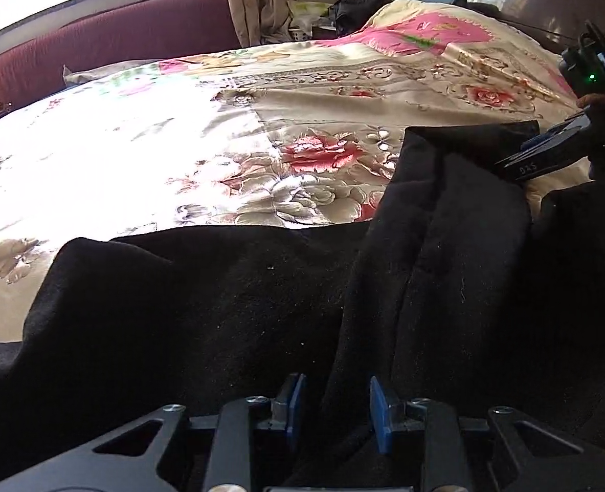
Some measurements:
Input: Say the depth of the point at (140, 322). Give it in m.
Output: It's about 0.173 meters away.
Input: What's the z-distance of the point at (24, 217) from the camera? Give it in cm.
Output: 32.5 centimeters, roughly.
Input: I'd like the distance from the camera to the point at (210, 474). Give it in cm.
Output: It's roughly 6.1 centimeters from the lens.
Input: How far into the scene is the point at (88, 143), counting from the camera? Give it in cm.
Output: Depth: 49.4 centimeters.
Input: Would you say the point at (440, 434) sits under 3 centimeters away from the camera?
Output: No.
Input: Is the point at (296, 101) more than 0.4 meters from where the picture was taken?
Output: Yes.
